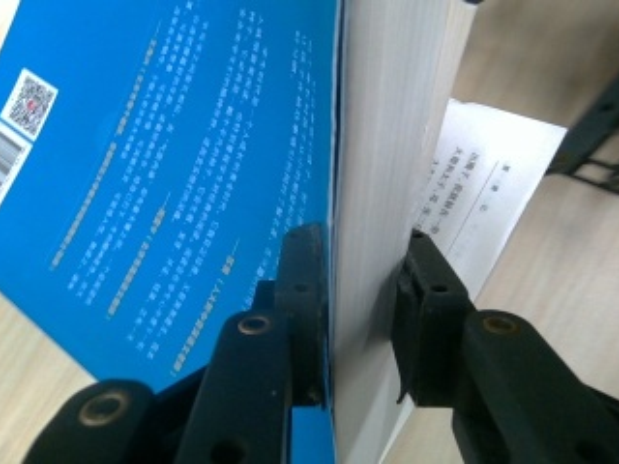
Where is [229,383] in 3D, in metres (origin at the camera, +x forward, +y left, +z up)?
(0.059, 0.011, -0.021)

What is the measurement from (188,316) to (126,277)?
0.040 meters

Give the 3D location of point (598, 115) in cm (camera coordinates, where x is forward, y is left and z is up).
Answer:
(16.7, -11.7, 4.7)

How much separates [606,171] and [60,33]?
0.942ft

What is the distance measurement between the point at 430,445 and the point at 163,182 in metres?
0.195

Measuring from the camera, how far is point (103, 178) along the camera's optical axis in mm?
231

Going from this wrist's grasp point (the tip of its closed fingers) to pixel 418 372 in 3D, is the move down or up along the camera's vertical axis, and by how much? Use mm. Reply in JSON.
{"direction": "down", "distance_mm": 19}

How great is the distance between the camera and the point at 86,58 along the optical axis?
0.238 m

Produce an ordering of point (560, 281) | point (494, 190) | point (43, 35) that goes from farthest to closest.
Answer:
1. point (43, 35)
2. point (560, 281)
3. point (494, 190)

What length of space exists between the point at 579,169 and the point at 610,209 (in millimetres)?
65

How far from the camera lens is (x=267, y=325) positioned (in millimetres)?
72

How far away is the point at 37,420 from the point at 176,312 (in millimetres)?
96

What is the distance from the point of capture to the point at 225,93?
228 millimetres

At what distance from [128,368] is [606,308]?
0.817 feet

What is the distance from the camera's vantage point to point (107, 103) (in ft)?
0.770

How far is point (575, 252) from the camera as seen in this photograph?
0.215m

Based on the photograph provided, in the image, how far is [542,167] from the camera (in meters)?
0.172

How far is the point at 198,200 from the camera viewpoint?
226 millimetres

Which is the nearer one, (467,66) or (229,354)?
(229,354)

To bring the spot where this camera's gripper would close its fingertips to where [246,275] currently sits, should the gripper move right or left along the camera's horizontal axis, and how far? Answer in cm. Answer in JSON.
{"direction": "left", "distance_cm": 4.3}

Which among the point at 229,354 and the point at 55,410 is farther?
the point at 55,410

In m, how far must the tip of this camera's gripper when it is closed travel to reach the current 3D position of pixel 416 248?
0.023

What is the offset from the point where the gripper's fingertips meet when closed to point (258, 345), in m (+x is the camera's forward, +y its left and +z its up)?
(-0.047, 0.018, -0.010)

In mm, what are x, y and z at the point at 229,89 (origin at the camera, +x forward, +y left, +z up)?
(228, 44, 77)

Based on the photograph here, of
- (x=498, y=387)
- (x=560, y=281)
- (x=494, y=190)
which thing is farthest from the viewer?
(x=560, y=281)

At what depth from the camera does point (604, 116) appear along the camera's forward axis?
0.165m
